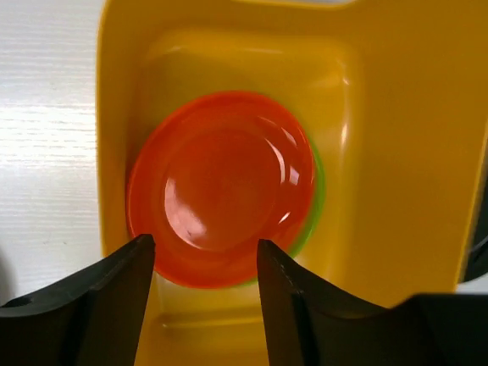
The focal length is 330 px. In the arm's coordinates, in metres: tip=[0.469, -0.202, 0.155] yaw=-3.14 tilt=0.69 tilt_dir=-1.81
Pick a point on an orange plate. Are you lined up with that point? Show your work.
Orange plate: at (217, 186)
Where the gripper would land if lowered straight down: (180, 196)
Error right in the picture ≈ 0.029 m
Error up in the picture ≈ 0.008 m
Picture right, in the arm's axes = (cos(yaw), sin(yaw)) = (cos(-3.14), sin(-3.14)) = (-1.000, -0.002)
Picture up, in the arm's axes = (-sin(yaw), cos(yaw)) = (0.002, -1.000)
Move = error right · picture right + error up · picture up = 0.029 · (-1.000, -0.002) + 0.008 · (0.002, -1.000) = (-0.029, -0.008) m
Target = tip + move = (0.469, -0.202) + (-0.029, -0.008) = (0.440, -0.210) m
Distance to move = √((-0.029)² + (-0.008)²) = 0.030 m
Lined up (within 0.02 m)? 0.030 ≥ 0.02, so no
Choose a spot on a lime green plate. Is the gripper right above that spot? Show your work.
Lime green plate: at (315, 200)
Where the gripper would land if lowered straight down: (180, 196)
Error right in the picture ≈ 0.119 m
Error up in the picture ≈ -0.008 m
Picture right, in the arm's axes = (cos(yaw), sin(yaw)) = (cos(-3.14), sin(-3.14)) = (-1.000, -0.002)
Picture up, in the arm's axes = (-sin(yaw), cos(yaw)) = (0.002, -1.000)
Move = error right · picture right + error up · picture up = 0.119 · (-1.000, -0.002) + (-0.008) · (0.002, -1.000) = (-0.119, 0.008) m
Target = tip + move = (0.469, -0.202) + (-0.119, 0.008) = (0.350, -0.194) m
Distance to move = √((-0.119)² + 0.008²) = 0.119 m
Lined up (within 0.02 m)? 0.119 ≥ 0.02, so no
